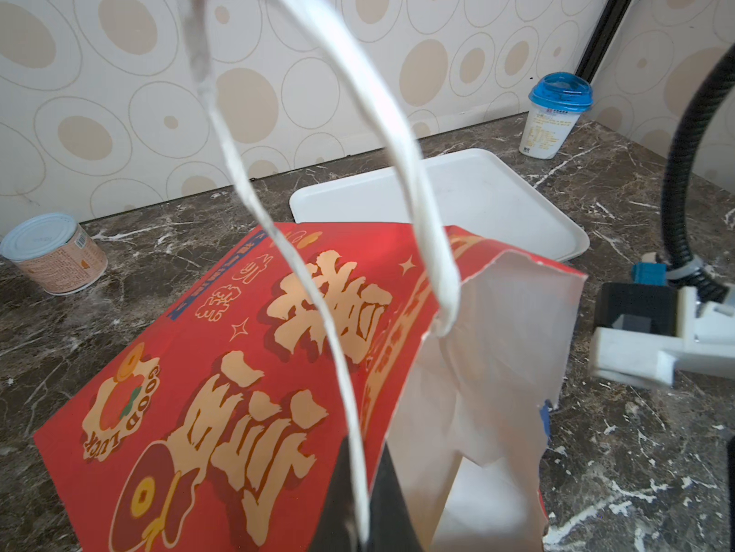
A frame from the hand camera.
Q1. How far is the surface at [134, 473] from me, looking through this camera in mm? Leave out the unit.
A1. 158

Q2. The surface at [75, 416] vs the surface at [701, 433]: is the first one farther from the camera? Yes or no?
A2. No

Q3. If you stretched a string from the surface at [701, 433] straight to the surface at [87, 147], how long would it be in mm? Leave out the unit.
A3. 796

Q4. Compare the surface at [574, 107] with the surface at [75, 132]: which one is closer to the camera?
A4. surface at [75, 132]

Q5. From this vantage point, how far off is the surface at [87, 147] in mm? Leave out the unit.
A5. 435

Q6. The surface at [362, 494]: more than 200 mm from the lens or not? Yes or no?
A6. No

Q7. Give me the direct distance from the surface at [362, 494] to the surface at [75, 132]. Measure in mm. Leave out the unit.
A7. 581

